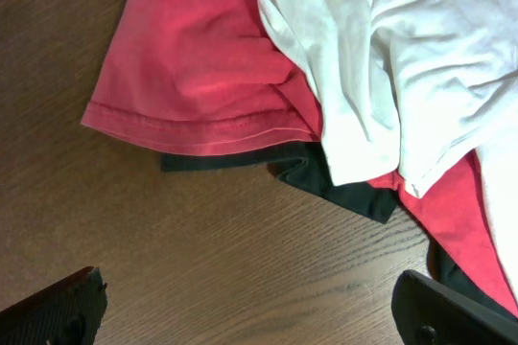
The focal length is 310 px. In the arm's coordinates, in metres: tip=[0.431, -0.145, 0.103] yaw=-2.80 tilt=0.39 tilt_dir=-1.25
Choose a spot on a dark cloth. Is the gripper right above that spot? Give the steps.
Dark cloth: at (359, 198)
Going straight down, the gripper lands at: (247, 217)
Error right in the image ≈ 0.072 m
Error up in the image ≈ 0.014 m
Image right, in the arm's axes = (cos(yaw), sin(yaw)) = (cos(-2.80), sin(-2.80)) = (-0.942, -0.335)
Image up, in the arm's axes = (-sin(yaw), cos(yaw)) = (0.335, -0.942)
Move = error right × image right + error up × image up = 0.072 × (-0.942, -0.335) + 0.014 × (0.335, -0.942) = (-0.063, -0.037) m
Target = tip + move = (0.431, -0.145) + (-0.063, -0.037) = (0.368, -0.182) m
Distance to move = √((-0.063)² + (-0.037)²) = 0.073 m
Lined up (within 0.02 m)? 0.073 ≥ 0.02, so no
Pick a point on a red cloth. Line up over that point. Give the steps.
Red cloth: at (193, 78)
Going straight down, the gripper lands at: (247, 217)
Error right in the image ≈ -0.034 m
Error up in the image ≈ 0.089 m
Image right, in the arm's axes = (cos(yaw), sin(yaw)) = (cos(-2.80), sin(-2.80)) = (-0.942, -0.335)
Image up, in the arm's axes = (-sin(yaw), cos(yaw)) = (0.335, -0.942)
Move = error right × image right + error up × image up = -0.034 × (-0.942, -0.335) + 0.089 × (0.335, -0.942) = (0.062, -0.072) m
Target = tip + move = (0.431, -0.145) + (0.062, -0.072) = (0.493, -0.217) m
Distance to move = √(0.062² + (-0.072)²) = 0.095 m
Lined up already (within 0.02 m)? 0.095 ≥ 0.02, so no
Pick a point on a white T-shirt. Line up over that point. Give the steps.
White T-shirt: at (405, 66)
Going straight down, the gripper lands at: (247, 217)
Error right in the image ≈ 0.086 m
Error up in the image ≈ 0.090 m
Image right, in the arm's axes = (cos(yaw), sin(yaw)) = (cos(-2.80), sin(-2.80)) = (-0.942, -0.335)
Image up, in the arm's axes = (-sin(yaw), cos(yaw)) = (0.335, -0.942)
Move = error right × image right + error up × image up = 0.086 × (-0.942, -0.335) + 0.090 × (0.335, -0.942) = (-0.051, -0.114) m
Target = tip + move = (0.431, -0.145) + (-0.051, -0.114) = (0.380, -0.259) m
Distance to move = √((-0.051)² + (-0.114)²) = 0.125 m
Lined up already (within 0.02 m)? 0.125 ≥ 0.02, so no
